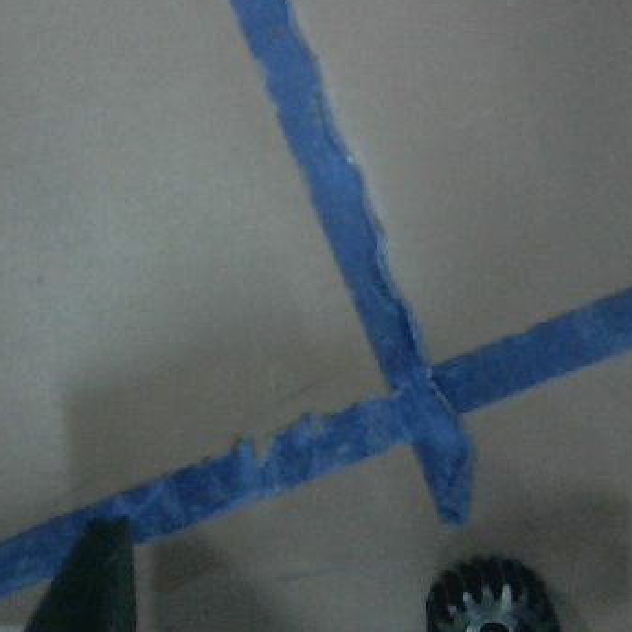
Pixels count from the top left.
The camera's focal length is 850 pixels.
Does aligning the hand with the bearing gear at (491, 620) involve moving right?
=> Yep.
